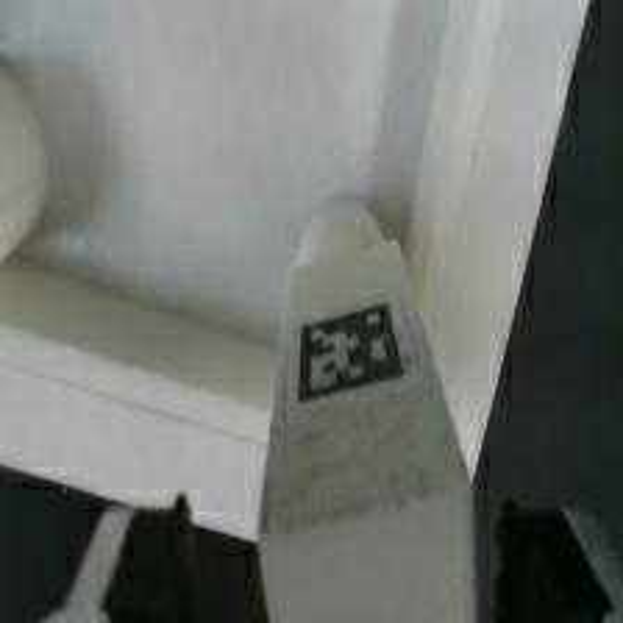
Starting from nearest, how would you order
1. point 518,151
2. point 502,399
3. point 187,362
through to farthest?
point 518,151
point 187,362
point 502,399

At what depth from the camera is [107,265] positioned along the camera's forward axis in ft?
0.501

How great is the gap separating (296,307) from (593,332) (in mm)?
120

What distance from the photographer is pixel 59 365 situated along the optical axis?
0.132 metres

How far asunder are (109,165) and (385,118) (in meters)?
0.092

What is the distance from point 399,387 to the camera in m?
0.078

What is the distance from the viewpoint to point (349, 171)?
0.485 feet

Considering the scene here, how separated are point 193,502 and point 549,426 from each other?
0.436ft

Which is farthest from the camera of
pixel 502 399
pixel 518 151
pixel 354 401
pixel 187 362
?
pixel 502 399

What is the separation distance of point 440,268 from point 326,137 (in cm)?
4.5

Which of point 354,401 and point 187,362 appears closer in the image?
point 354,401

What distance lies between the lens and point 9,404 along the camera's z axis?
0.134 m

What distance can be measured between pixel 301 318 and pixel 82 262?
9.3 centimetres

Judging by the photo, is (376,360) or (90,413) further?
(90,413)

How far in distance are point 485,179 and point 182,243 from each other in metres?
0.098

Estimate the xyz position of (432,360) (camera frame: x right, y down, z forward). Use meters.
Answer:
(0.021, 0.006, 0.081)

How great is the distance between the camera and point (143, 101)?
0.469 feet

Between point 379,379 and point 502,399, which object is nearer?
point 379,379

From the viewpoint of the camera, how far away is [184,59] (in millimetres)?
141

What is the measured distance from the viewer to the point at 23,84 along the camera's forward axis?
0.464 feet

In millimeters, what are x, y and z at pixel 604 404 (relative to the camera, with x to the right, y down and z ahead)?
(110, 21, 168)

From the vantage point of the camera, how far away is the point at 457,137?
0.119 metres

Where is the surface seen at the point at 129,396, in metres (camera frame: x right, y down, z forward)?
(-0.057, 0.015, 0.134)
